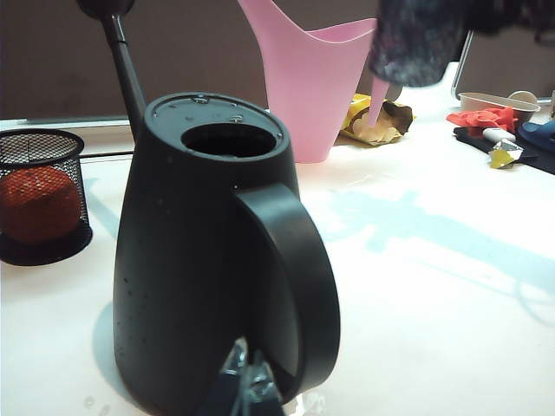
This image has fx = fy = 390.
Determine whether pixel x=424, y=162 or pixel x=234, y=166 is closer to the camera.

Pixel x=234, y=166.

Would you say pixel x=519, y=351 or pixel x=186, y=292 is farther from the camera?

Pixel x=519, y=351.

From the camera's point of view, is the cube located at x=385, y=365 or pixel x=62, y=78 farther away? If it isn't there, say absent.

absent

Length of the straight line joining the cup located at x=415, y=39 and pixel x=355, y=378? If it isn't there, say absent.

Approximately 26.8 cm.

